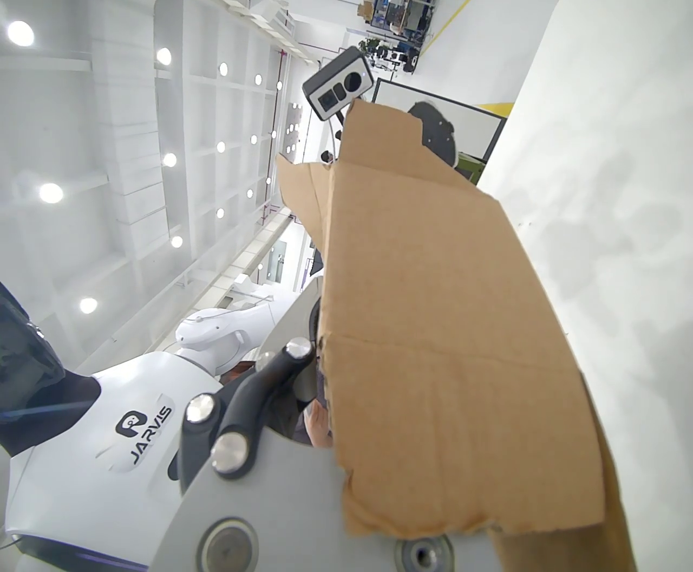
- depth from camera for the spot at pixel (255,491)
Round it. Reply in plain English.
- The depth is 5 centimetres.
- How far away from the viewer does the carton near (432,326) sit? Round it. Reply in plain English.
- Its depth is about 7 centimetres.
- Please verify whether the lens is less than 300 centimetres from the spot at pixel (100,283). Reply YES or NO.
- NO
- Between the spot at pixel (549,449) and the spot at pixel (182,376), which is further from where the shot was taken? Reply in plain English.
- Looks like the spot at pixel (182,376).
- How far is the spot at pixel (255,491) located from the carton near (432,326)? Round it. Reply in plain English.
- I'd say 6 centimetres.
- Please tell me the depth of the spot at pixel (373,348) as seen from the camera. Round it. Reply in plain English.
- Roughly 6 centimetres.
